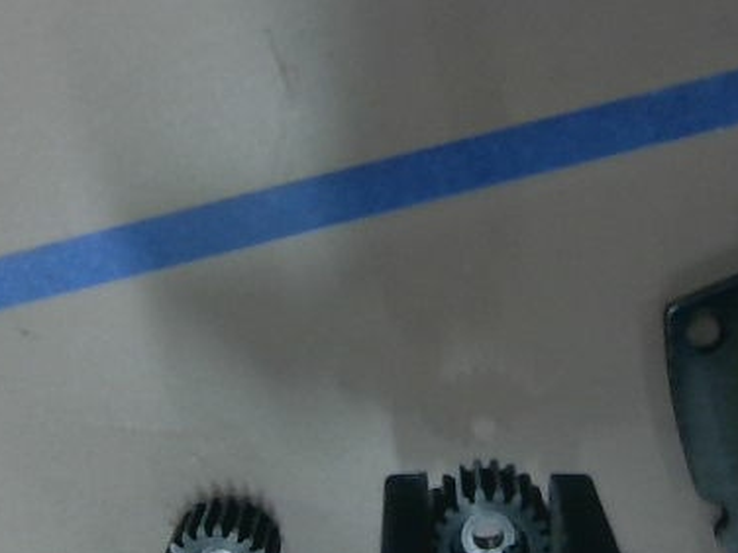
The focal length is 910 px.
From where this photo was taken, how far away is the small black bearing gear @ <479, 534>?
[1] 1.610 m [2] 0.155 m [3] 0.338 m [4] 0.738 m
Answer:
2
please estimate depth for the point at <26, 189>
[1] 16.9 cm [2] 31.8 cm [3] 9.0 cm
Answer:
1
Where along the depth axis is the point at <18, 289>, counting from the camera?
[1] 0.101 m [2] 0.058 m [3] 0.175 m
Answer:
3
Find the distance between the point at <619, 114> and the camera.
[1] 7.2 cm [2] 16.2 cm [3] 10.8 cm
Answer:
2
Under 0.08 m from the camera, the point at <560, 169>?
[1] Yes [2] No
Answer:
2
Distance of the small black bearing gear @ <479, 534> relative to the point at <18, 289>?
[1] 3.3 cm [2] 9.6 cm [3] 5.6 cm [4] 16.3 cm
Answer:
2
